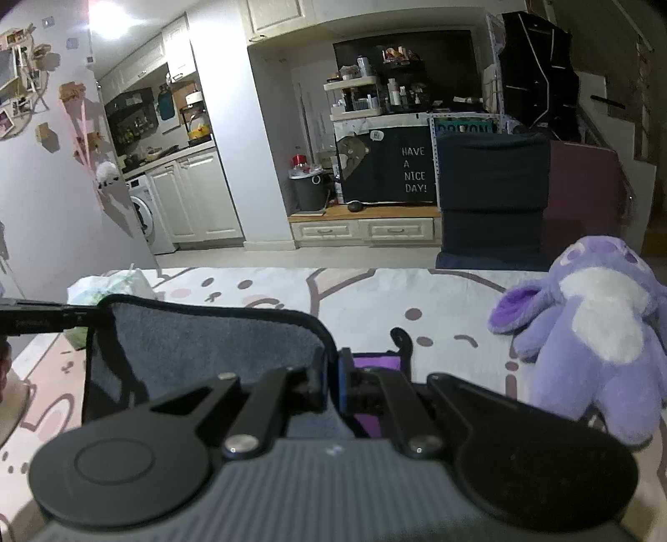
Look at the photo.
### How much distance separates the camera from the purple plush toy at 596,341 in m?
0.17

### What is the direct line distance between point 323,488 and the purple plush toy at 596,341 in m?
0.24

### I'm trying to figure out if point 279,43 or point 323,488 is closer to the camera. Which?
point 323,488

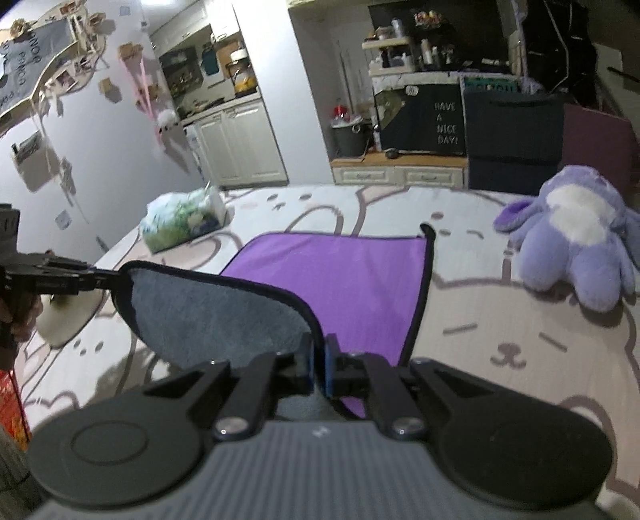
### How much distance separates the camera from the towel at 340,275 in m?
0.36

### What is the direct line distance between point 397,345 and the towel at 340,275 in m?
0.12

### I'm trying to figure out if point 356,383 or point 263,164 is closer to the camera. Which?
point 356,383

